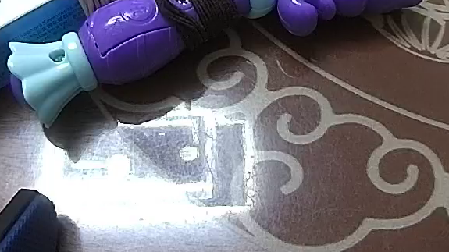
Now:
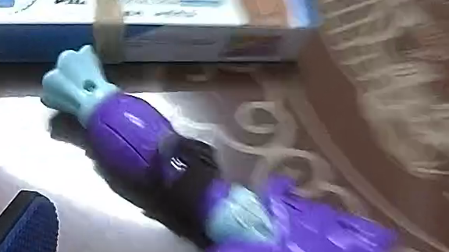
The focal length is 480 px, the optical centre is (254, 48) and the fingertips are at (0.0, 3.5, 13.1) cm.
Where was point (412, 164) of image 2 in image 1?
[433, 50]
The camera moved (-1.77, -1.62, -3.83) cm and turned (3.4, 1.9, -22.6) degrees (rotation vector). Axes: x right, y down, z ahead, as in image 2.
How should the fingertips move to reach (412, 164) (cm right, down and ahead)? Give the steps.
Same point in image 1: (433, 50)
Lens distortion: too large to triangulate
Depth ≈ 17.6 cm
Right of the camera ≈ 6.1 cm
Down from the camera ≈ 4.5 cm
From the fingertips = (right, down, depth) - fingertips = (6.1, 4.5, 17.6) - (0.0, 3.5, 13.1) = (6.1, 1.0, 4.5) cm
Between the fingers? no
